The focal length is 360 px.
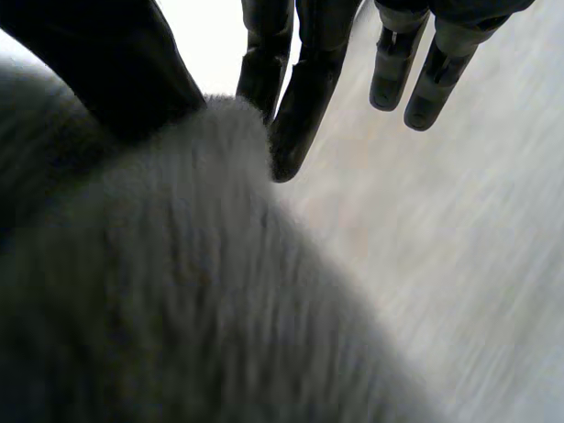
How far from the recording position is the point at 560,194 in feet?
1.645

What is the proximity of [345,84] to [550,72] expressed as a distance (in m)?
0.407

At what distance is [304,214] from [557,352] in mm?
470

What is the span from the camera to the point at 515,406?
43.5cm

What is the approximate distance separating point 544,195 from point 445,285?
0.614 feet

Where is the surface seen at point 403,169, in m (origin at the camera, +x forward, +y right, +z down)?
(0.671, 0.224, -0.078)

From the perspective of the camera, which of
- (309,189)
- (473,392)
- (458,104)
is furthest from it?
(309,189)

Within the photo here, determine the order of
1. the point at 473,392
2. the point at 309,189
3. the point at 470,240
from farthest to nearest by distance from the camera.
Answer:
the point at 309,189
the point at 470,240
the point at 473,392

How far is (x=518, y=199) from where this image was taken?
53.0cm

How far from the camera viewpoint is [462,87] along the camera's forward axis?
66.5cm

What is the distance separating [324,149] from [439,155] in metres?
0.259

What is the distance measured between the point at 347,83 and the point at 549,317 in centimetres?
62.4

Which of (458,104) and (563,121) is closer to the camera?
(563,121)

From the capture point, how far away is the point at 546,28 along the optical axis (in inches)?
24.24

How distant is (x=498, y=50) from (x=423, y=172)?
0.267 metres

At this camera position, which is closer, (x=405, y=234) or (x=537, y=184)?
(x=537, y=184)

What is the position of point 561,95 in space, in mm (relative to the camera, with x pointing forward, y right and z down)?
(555, 429, -178)

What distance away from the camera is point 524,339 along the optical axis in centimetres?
45.8

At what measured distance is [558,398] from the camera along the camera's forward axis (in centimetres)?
41.7

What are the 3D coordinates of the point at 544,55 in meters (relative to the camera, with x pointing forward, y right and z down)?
(0.599, 0.435, -0.259)

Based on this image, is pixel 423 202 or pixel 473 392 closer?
pixel 473 392

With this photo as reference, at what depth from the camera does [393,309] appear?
572mm

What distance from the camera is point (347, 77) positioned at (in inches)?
34.22
